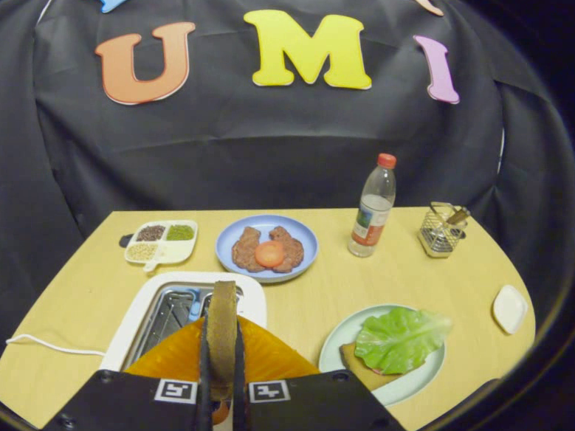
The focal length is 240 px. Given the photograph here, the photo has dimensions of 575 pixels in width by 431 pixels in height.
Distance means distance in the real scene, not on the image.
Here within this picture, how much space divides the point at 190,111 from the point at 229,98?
0.412 ft

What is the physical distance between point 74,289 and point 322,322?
0.497 metres

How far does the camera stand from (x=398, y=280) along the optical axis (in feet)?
1.450

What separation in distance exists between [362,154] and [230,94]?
0.467 metres

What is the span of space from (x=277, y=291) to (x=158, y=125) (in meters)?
0.640

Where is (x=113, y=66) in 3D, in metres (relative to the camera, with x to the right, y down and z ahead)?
(-0.502, -0.563, 0.446)

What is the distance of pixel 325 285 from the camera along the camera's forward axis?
43.1 centimetres

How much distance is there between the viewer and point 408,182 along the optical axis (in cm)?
82.2

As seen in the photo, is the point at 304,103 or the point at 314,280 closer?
the point at 314,280

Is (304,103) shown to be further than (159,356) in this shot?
Yes

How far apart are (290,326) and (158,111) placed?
0.738m

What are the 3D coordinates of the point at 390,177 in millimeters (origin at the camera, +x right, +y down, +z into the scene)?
(200, -80, 419)

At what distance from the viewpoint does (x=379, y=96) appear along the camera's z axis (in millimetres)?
644

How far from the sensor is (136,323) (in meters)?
0.149

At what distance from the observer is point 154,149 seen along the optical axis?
0.644 meters

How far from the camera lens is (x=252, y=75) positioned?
587 millimetres

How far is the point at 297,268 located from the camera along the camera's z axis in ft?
1.507

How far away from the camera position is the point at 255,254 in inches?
18.62

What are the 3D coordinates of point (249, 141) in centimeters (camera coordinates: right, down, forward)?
(-10.6, -26.0, 69.0)

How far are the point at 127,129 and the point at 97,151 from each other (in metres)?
0.145

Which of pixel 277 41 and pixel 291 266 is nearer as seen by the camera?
pixel 291 266

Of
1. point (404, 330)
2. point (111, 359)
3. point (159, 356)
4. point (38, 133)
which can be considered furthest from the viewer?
point (38, 133)

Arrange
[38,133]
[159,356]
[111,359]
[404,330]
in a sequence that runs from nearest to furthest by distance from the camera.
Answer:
[159,356]
[111,359]
[404,330]
[38,133]
